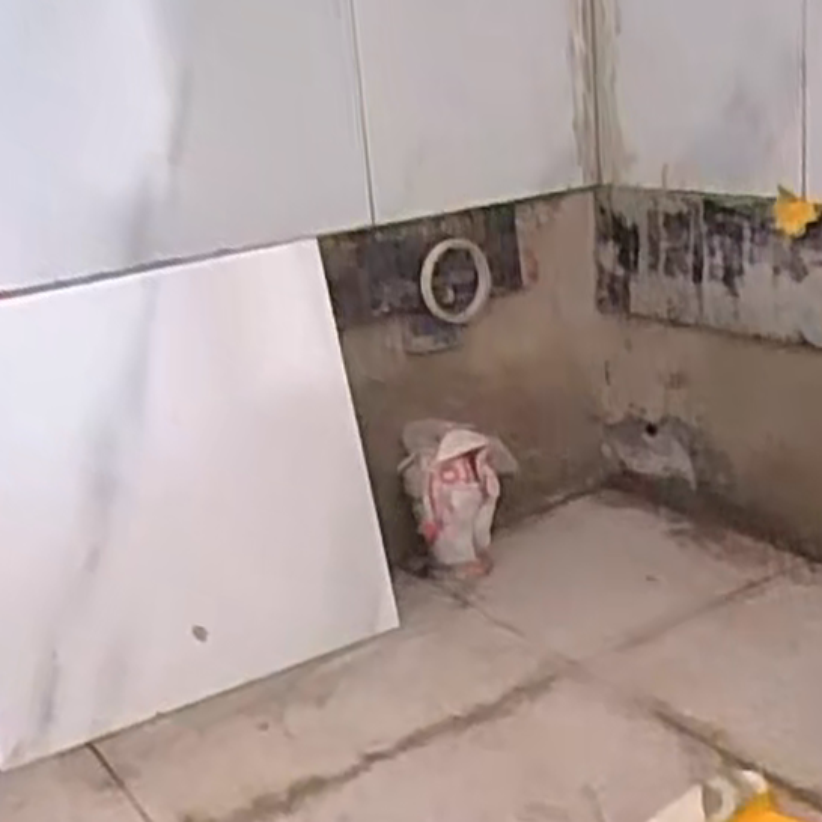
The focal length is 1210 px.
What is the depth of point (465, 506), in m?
1.28
